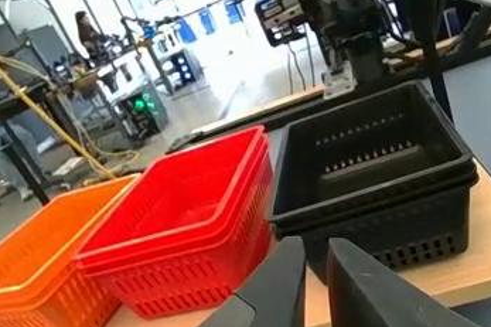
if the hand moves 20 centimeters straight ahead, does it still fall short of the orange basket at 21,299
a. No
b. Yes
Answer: a.
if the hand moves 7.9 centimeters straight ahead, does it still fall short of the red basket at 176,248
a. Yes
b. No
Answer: a.
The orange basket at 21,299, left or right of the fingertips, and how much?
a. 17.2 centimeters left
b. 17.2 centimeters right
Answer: a.
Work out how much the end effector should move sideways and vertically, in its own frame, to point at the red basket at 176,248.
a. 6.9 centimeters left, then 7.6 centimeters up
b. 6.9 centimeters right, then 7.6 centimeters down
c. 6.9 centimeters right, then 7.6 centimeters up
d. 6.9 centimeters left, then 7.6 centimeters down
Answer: d.
